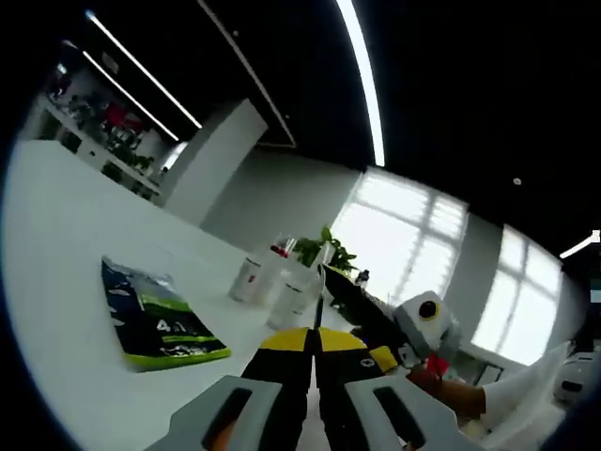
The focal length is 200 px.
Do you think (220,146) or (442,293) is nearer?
(442,293)

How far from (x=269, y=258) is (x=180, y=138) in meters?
5.238

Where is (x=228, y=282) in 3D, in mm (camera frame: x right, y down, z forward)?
(-187, 106, 424)

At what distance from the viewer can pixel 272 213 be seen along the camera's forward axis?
289.9 cm

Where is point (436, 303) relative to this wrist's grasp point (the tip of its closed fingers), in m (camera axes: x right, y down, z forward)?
(0.152, 0.029, 0.065)

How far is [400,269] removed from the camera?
2.166m

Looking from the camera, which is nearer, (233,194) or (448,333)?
(448,333)

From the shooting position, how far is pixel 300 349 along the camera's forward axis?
8.2 centimetres

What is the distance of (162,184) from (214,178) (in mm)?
781

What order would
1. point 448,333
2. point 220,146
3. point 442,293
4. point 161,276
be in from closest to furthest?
point 448,333 < point 161,276 < point 442,293 < point 220,146

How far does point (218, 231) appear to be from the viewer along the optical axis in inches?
121.30

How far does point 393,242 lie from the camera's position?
2.296 metres

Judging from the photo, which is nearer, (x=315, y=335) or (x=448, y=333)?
(x=315, y=335)

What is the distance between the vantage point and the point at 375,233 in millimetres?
2408

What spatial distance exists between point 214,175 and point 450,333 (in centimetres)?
289.3

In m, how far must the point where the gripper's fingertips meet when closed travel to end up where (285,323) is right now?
0.217

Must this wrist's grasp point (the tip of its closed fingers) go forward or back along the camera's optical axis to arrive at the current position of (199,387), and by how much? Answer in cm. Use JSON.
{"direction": "back", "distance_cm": 2.6}

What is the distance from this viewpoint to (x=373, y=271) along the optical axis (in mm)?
2256

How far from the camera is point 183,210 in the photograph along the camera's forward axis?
2.212 m

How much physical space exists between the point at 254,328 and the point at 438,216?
267.2 cm

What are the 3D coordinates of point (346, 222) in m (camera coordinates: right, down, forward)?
(0.493, -0.184, 2.561)

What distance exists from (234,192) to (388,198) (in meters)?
2.559

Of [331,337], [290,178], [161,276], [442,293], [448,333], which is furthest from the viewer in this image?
[290,178]

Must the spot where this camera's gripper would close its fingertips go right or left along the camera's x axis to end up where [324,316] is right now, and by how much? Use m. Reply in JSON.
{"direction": "right", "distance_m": 0.056}

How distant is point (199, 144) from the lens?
2179mm

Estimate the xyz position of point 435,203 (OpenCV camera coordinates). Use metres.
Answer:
(1.721, -0.450, 2.293)

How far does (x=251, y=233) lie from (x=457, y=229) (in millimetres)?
2925
